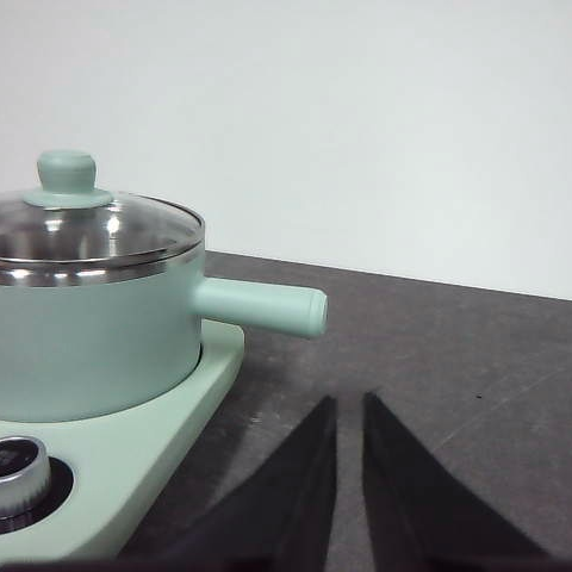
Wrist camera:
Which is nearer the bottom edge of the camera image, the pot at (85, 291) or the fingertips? The fingertips are closer to the bottom edge than the pot at (85, 291).
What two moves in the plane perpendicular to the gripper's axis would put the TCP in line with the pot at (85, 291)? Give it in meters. Go 0.134 meters left and 0.031 meters down.
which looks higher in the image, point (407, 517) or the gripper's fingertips In the image, the gripper's fingertips appear higher than point (407, 517).
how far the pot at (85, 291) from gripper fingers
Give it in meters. It's 0.205 meters.
